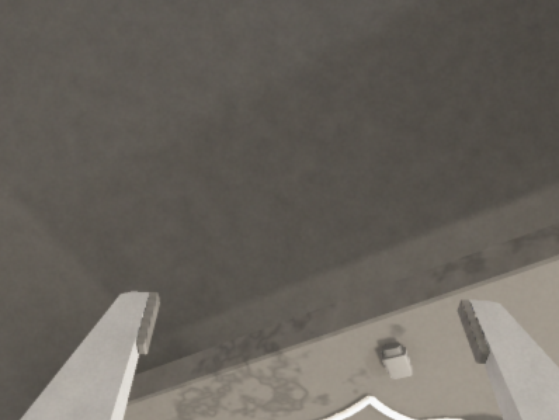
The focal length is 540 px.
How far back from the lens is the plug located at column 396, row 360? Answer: ~0.37 m
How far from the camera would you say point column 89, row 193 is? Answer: ~1.35 m
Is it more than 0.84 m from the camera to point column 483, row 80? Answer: yes
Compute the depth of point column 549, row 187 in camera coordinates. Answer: ~1.36 m
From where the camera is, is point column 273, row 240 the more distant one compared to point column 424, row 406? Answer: yes
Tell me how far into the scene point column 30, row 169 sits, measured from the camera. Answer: ~1.31 m
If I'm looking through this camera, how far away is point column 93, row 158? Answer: ~1.30 m
